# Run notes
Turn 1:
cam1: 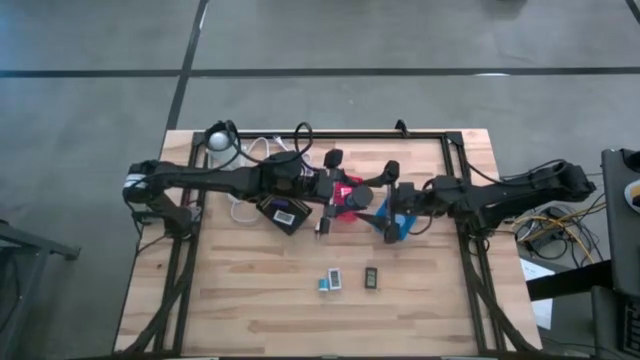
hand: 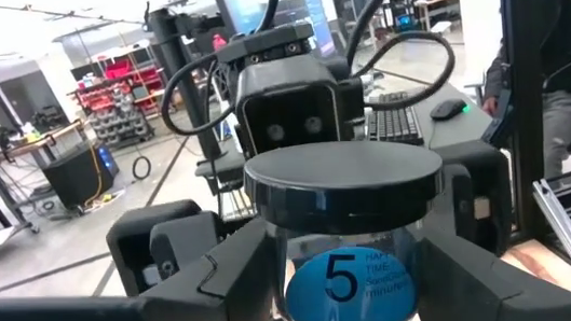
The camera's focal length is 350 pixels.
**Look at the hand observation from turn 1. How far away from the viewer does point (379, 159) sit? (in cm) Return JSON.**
{"answer_cm": 8.9}

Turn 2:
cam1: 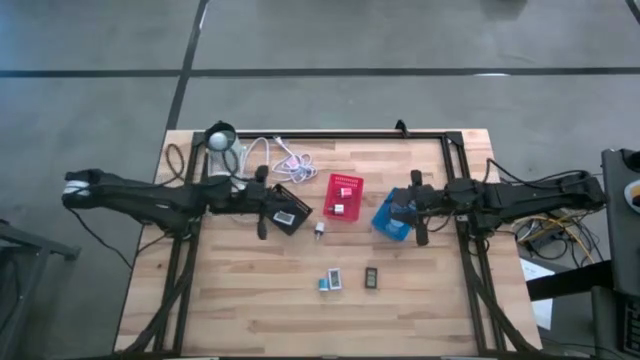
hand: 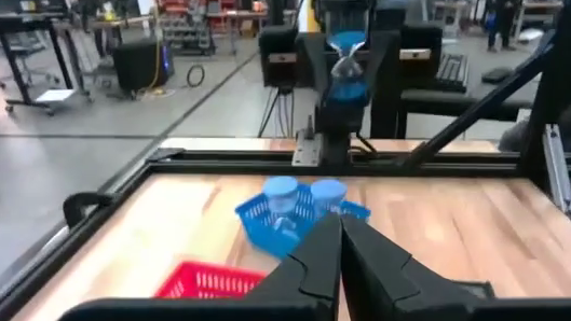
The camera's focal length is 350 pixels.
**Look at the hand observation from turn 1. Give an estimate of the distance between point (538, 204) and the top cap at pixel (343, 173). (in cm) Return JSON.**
{"answer_cm": 58.1}

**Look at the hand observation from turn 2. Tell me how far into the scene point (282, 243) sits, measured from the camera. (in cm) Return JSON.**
{"answer_cm": 47.7}

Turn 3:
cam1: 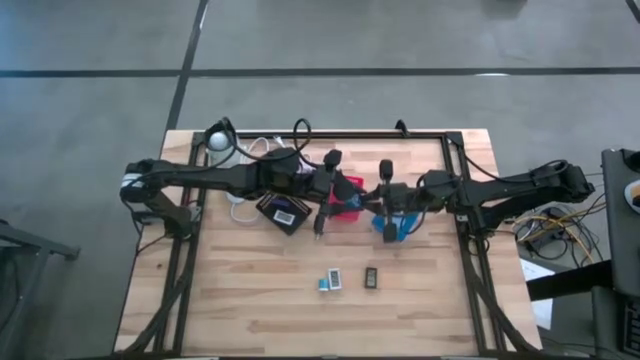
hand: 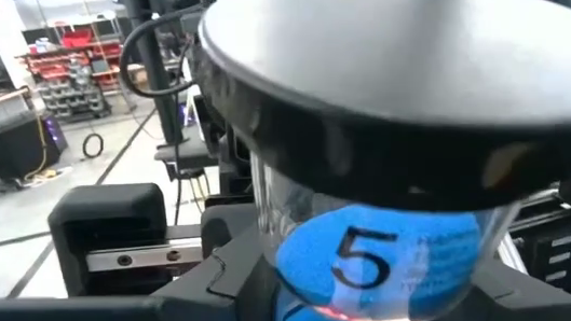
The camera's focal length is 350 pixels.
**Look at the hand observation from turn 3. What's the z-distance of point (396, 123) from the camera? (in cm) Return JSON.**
{"answer_cm": 3.9}

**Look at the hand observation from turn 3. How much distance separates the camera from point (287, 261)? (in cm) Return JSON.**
{"answer_cm": 6.4}

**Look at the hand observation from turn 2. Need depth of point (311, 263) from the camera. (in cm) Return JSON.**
{"answer_cm": 7.1}

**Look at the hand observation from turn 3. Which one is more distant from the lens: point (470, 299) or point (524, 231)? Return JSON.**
{"answer": "point (524, 231)"}

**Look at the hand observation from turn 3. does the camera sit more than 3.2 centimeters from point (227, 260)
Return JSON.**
{"answer": true}

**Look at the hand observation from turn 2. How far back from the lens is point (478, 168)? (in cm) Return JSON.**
{"answer_cm": 64.3}

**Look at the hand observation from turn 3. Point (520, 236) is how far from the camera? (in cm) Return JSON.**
{"answer_cm": 59.1}

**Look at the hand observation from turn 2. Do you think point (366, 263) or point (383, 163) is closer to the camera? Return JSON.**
{"answer": "point (366, 263)"}

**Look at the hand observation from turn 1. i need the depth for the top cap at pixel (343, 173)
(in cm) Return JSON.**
{"answer_cm": 8.0}

